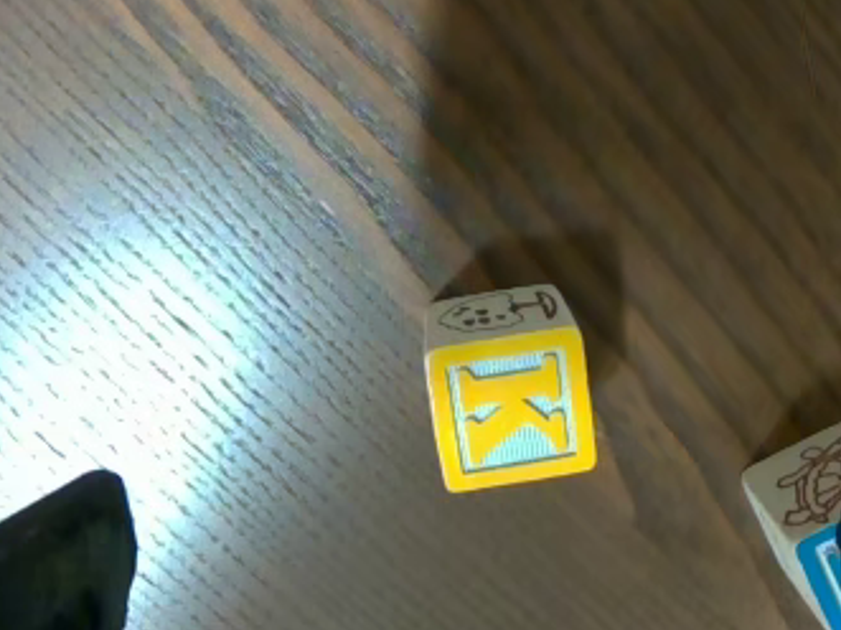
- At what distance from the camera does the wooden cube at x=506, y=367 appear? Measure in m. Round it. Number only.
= 0.15
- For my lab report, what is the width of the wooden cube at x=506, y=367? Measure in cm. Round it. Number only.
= 3
